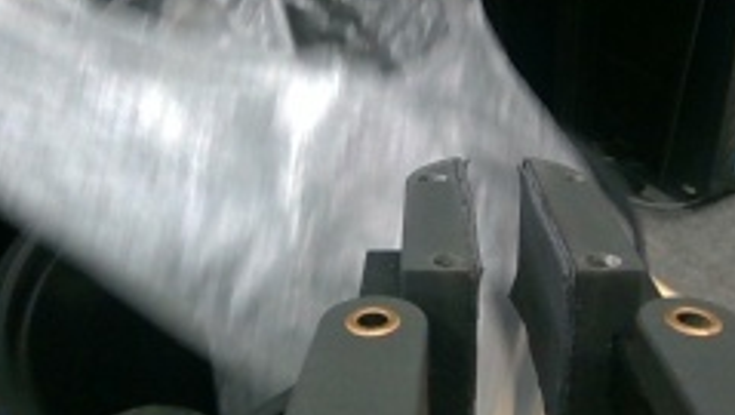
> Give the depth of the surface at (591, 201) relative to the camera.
9.3 cm
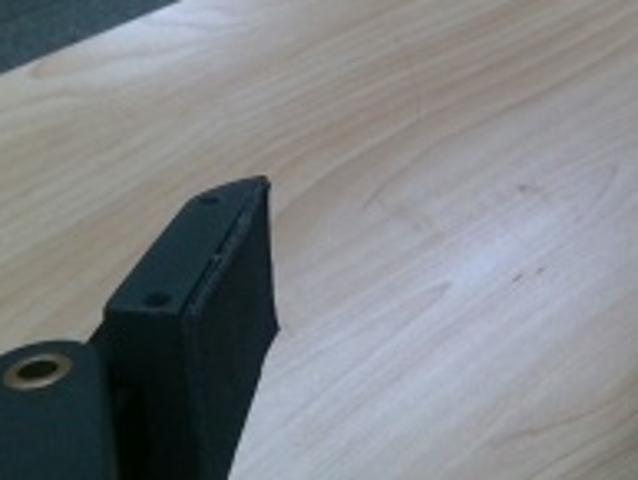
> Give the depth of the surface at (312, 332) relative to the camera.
27.7 cm
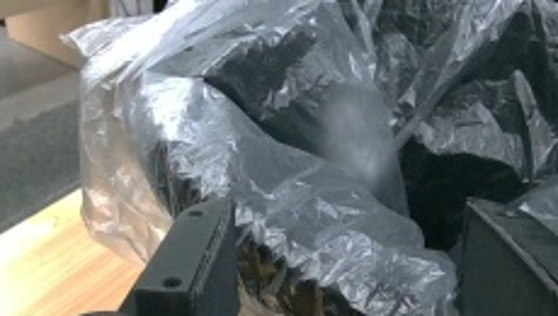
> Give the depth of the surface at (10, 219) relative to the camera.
142.1 cm
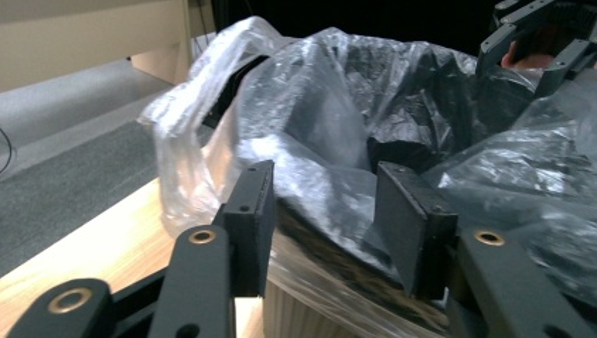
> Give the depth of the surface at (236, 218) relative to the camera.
7.1 cm
